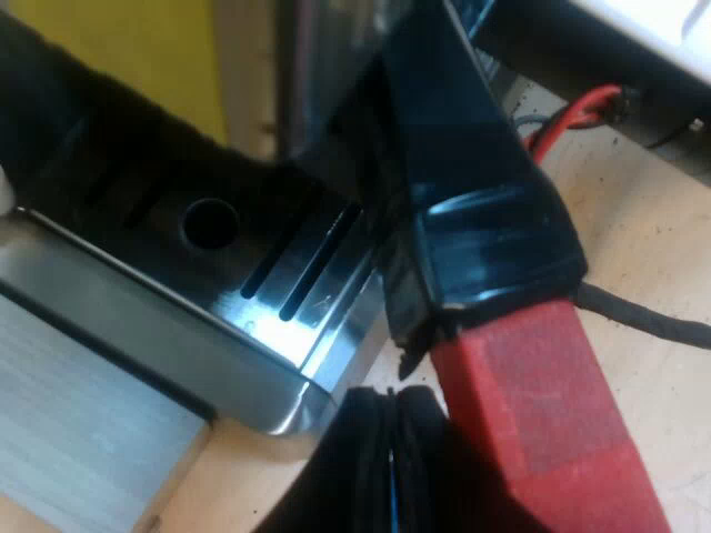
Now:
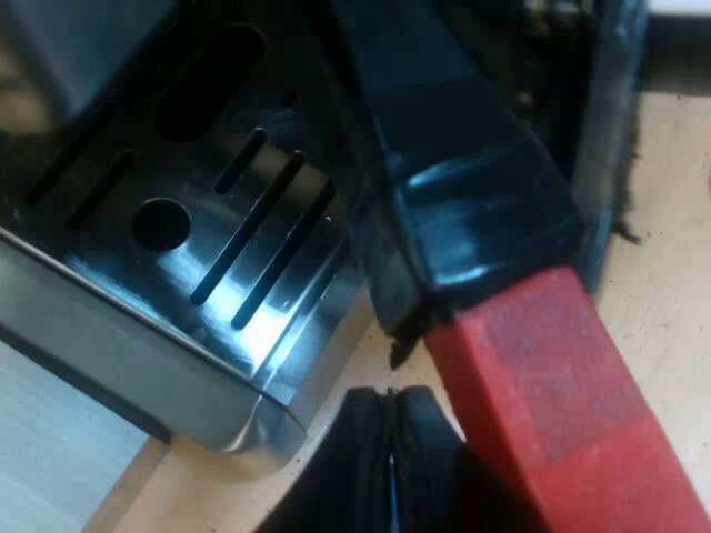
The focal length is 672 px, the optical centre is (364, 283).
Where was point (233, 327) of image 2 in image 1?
[280, 319]
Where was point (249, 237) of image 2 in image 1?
[292, 234]
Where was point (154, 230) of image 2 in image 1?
[204, 228]
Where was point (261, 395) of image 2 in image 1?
[308, 383]
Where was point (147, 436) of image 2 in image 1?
[201, 421]
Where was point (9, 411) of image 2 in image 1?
[73, 399]
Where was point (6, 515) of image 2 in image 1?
[72, 496]
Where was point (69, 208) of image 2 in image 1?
[124, 208]
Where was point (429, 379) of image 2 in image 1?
hidden
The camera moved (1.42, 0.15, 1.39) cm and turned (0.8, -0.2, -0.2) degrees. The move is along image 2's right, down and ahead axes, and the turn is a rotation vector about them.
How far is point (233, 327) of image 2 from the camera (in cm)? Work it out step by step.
Match in image 1: (280, 319)
Lens distortion: small
Without the rotation = (280, 319) rotated by (-0.8, 0.2, 0.2) degrees = (282, 328)
Shift in x = 282 - 233 = 49 px
Pixels from centre = 282 - 364 = -82 px
Depth = (focal length * move right - pixels from centre * move ahead) / shift = (672 * 1.42 - (-82) * 1.39) / 49 = (954.24 - (-113.98)) / 49 = 1068.22 / 49 = 21.8 cm
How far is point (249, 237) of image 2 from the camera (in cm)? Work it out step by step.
Match in image 1: (292, 234)
Lens distortion: small
Without the rotation = (292, 234) rotated by (-0.8, 0.2, 0.2) degrees = (295, 243)
Shift in x = 295 - 249 = 46 px
Pixels from centre = 295 - 364 = -69 px
Depth = (focal length * move right - pixels from centre * move ahead) / shift = (672 * 1.42 - (-69) * 1.39) / 46 = (954.24 - (-95.91)) / 46 = 1050.15 / 46 = 22.8 cm
